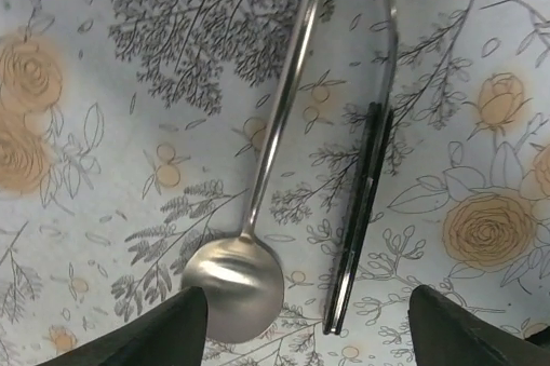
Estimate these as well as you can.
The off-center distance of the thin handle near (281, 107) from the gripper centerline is 1.0 cm left.
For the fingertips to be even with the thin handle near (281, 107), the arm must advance 7.4 cm.
